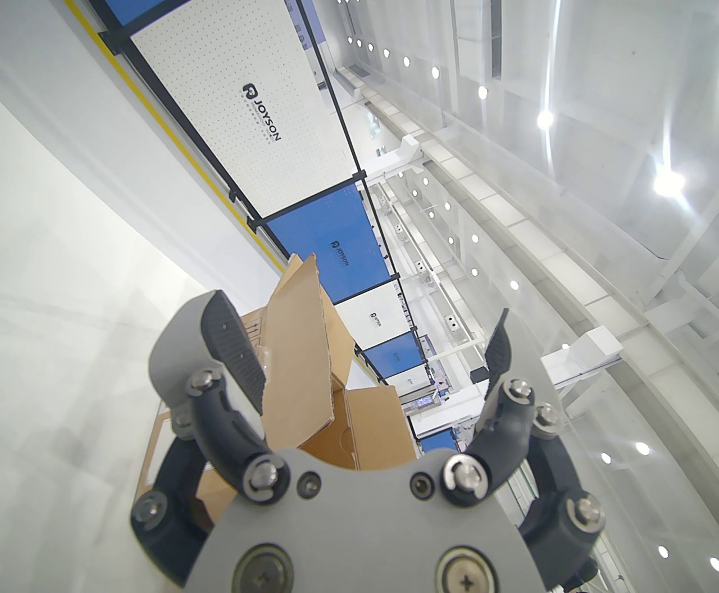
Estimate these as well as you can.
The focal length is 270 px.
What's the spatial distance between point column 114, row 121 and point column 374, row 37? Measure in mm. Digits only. 10424
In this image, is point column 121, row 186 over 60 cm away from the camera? yep
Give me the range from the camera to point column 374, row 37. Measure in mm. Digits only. 8313
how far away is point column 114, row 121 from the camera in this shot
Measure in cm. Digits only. 129.2
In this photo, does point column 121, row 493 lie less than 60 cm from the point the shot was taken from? yep
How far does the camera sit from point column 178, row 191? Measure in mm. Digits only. 1631
